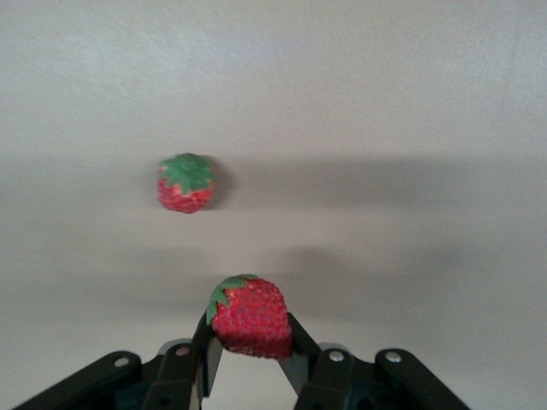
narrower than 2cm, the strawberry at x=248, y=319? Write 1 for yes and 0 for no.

0

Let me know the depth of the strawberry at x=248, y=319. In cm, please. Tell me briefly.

Depth: 13.3cm.

